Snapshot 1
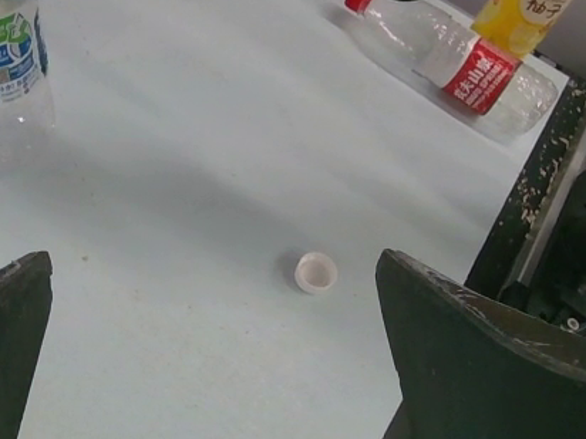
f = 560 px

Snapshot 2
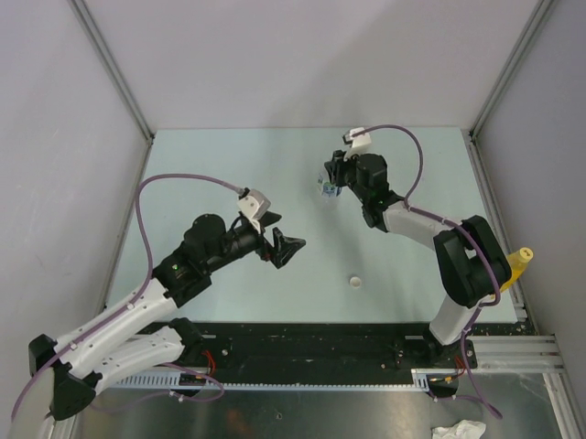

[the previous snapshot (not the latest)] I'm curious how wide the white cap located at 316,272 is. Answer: The white cap located at 316,272 has a width of 3.7 cm.
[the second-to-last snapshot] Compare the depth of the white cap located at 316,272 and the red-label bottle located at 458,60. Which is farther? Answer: Ranking the white cap located at 316,272 and the red-label bottle located at 458,60 by depth, the farther comes out as the red-label bottle.
